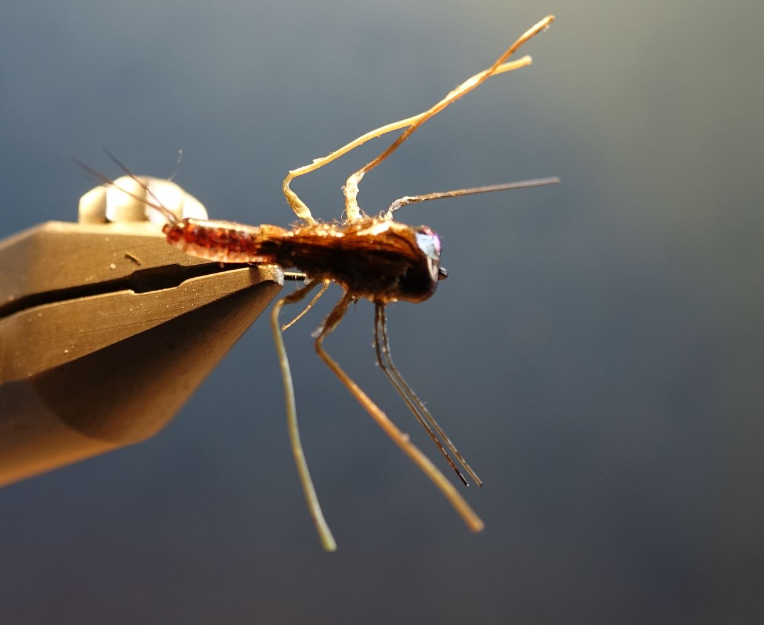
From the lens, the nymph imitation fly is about 1.6 in away.
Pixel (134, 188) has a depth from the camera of 1.7 in.
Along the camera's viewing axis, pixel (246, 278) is 1.6 in out.
